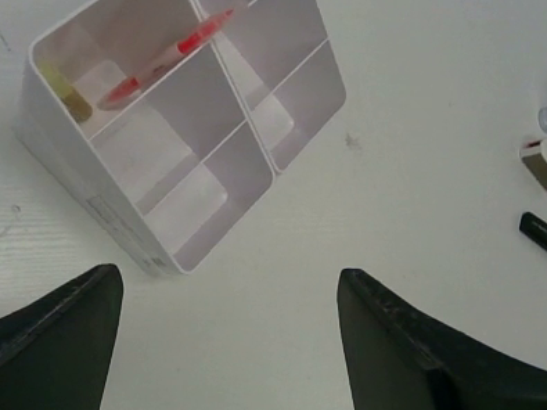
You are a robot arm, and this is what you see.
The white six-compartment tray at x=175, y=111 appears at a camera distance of 38.6 cm.
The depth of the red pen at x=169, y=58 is 31.8 cm.
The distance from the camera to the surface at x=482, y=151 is 58.6 cm.
